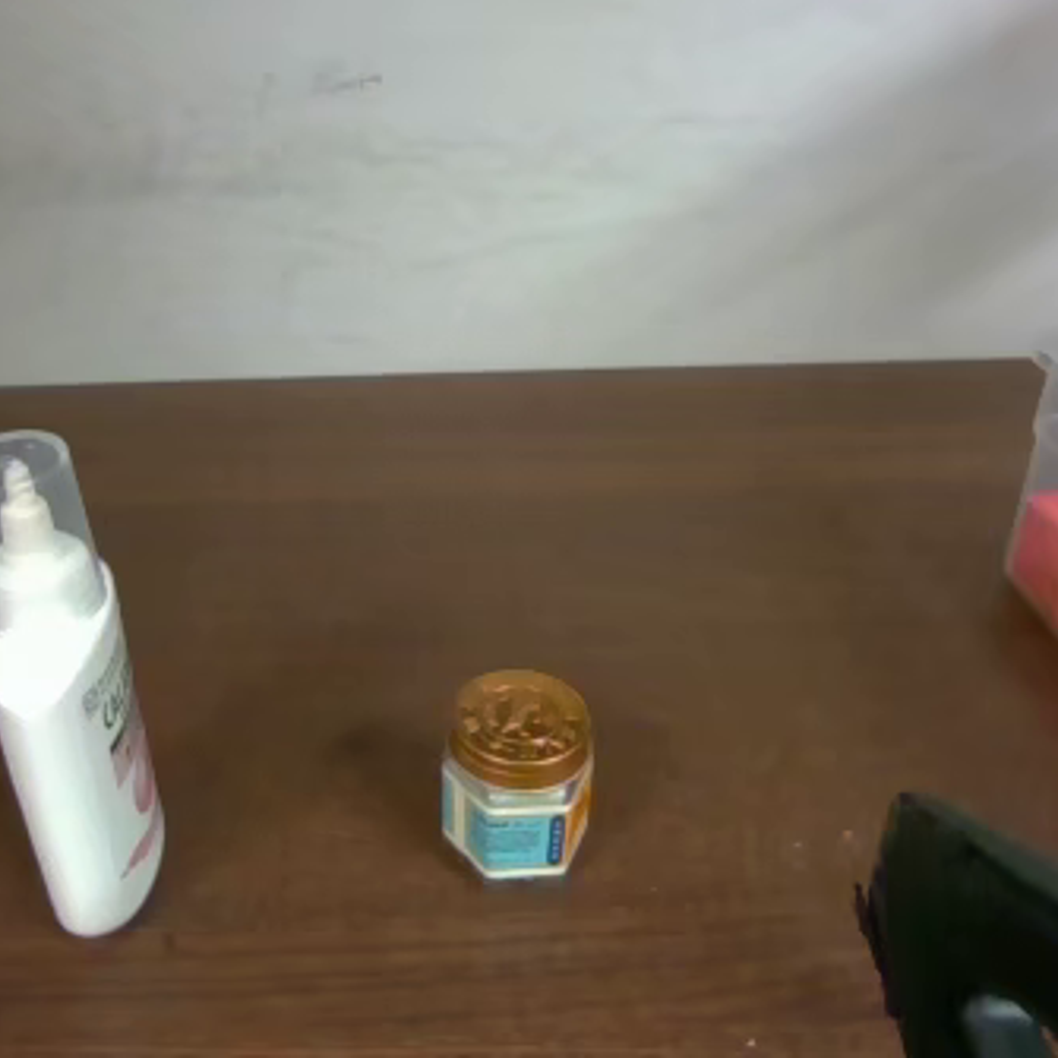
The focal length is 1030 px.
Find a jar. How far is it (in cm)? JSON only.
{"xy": [519, 753], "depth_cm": 28.0}
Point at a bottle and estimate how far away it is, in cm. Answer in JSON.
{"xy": [55, 658], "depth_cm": 24.0}
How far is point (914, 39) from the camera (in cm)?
52.9
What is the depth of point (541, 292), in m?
0.600
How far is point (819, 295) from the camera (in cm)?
60.0
